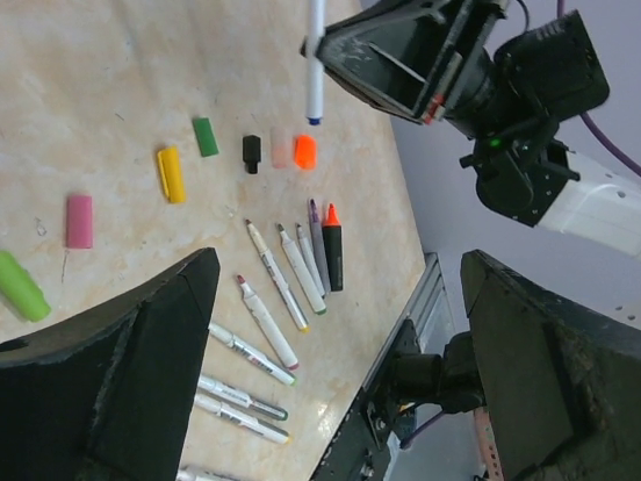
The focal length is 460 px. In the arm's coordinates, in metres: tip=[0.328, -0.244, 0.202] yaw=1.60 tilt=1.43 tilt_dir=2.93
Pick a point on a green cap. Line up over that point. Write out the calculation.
Green cap: at (11, 278)
Where the gripper would land: (51, 312)
Gap right in the picture: about -0.024 m
Gap up in the picture: about 0.013 m
Picture right, in the arm's axes = (cos(yaw), sin(yaw)) = (cos(1.60), sin(1.60)) = (-0.029, 1.000)
Picture up, in the arm's axes = (-sin(yaw), cos(yaw)) = (-1.000, -0.029)
Move = gap right * picture right + gap up * picture up = -0.024 * (-0.029, 1.000) + 0.013 * (-1.000, -0.029) = (-0.012, -0.024) m
New position = tip + move = (0.328, -0.244) + (-0.012, -0.024) = (0.316, -0.268) m
Length of the move = sqrt((-0.012)^2 + (-0.024)^2) = 0.027 m
Lined up to begin with (within 0.02 m)? 0.027 >= 0.02, so no
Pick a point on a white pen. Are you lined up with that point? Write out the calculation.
White pen: at (260, 245)
Where the gripper would land: (51, 312)
Gap right in the picture: about 0.169 m
Gap up in the picture: about 0.087 m
Picture right, in the arm's axes = (cos(yaw), sin(yaw)) = (cos(1.60), sin(1.60)) = (-0.029, 1.000)
Picture up, in the arm's axes = (-sin(yaw), cos(yaw)) = (-1.000, -0.029)
Move = gap right * picture right + gap up * picture up = 0.169 * (-0.029, 1.000) + 0.087 * (-1.000, -0.029) = (-0.092, 0.166) m
New position = tip + move = (0.328, -0.244) + (-0.092, 0.166) = (0.236, -0.078) m
Length of the move = sqrt((-0.092)^2 + 0.166^2) = 0.190 m
Lined up (within 0.02 m)? 0.190 >= 0.02, so no
